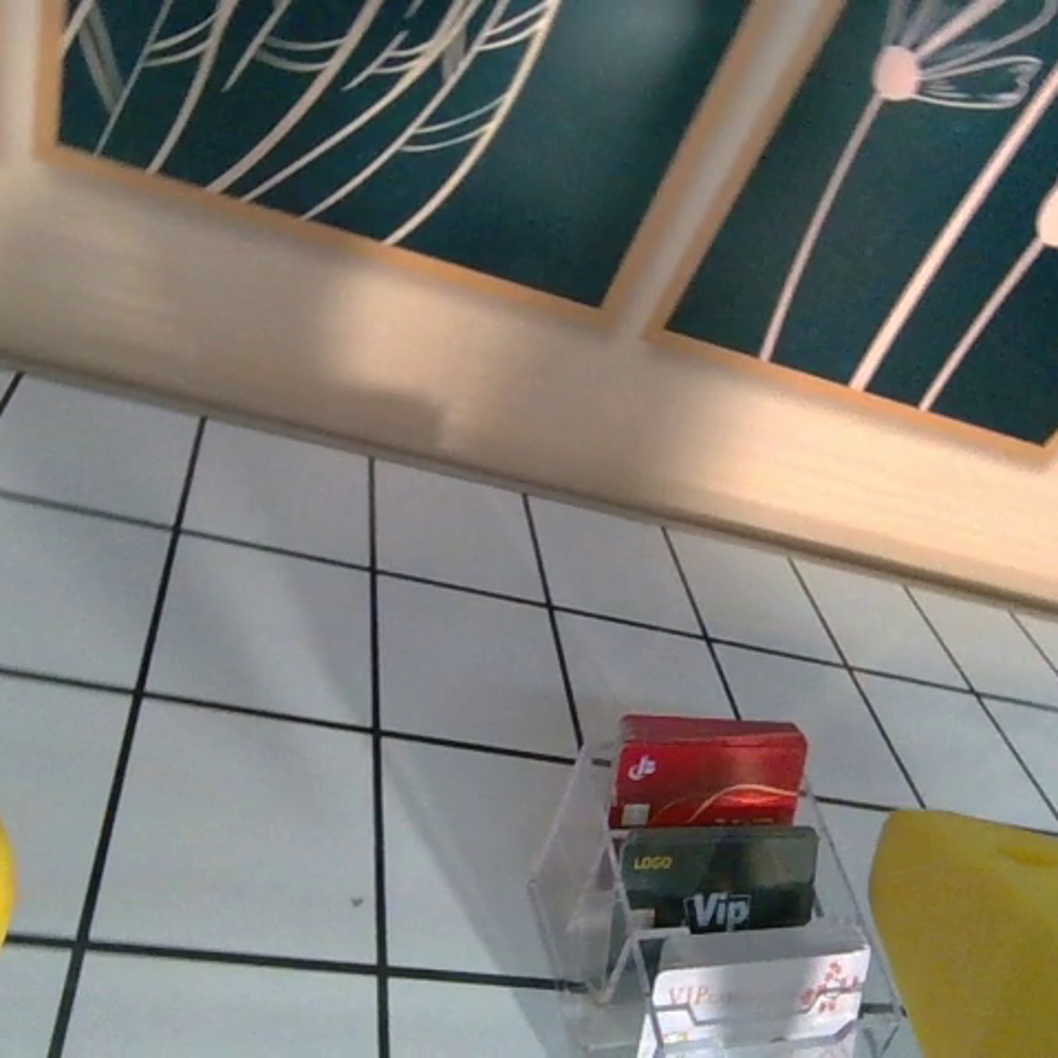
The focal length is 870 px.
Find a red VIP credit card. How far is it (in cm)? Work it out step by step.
Location: (688, 772)
Opposite edges: (705, 826), (712, 718)
Size in pixels = √((712 - 705)² + (826 - 718)²) = 108 px
Physical size ≈ 4.0 cm
Distance from the camera = focal length · physical size / size in pixels = 870 · 4.0 / 108 = 32.2 cm
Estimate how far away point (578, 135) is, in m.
0.452
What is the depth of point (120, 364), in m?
0.511
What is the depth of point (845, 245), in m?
0.500
